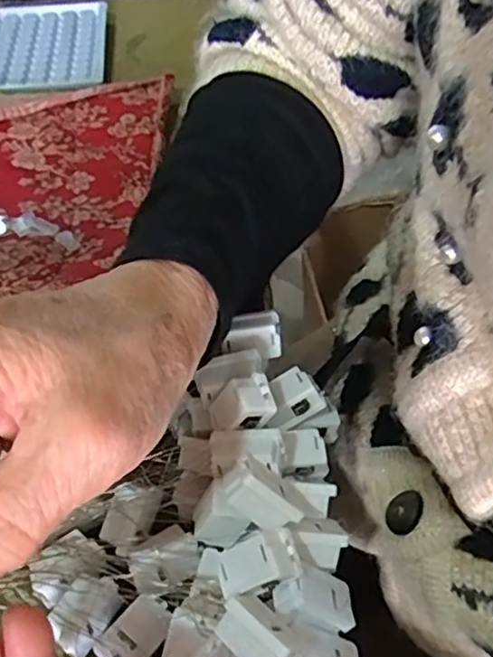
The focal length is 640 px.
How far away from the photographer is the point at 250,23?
31.1 cm

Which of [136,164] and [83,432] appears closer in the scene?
[83,432]

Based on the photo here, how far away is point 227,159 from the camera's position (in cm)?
25.7

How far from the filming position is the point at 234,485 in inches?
8.24

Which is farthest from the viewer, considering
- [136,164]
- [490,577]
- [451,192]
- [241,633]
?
[136,164]

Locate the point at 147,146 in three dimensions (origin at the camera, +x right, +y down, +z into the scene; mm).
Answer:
(-62, -114, 420)

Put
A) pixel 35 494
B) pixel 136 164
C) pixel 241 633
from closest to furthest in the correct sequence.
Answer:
pixel 35 494, pixel 241 633, pixel 136 164

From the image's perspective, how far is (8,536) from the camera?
143 mm

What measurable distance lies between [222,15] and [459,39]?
0.158 metres

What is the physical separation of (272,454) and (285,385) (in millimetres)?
37

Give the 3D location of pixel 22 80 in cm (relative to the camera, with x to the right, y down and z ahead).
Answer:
(-16.4, -17.9, 48.9)

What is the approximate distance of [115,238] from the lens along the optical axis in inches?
14.39

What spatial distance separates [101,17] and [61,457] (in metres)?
0.508

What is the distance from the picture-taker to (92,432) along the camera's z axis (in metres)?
0.147

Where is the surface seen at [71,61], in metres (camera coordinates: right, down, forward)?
(-0.134, -0.203, 0.514)

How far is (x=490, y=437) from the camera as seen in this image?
7.96 inches

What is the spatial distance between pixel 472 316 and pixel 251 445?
0.088 meters

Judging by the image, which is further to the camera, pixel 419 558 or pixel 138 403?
pixel 419 558

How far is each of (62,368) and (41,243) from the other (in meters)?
0.231

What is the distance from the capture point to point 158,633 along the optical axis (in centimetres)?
21.6

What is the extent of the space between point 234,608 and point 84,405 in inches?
3.53

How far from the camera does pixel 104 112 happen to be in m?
0.438

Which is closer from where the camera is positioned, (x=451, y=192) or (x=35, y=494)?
(x=35, y=494)
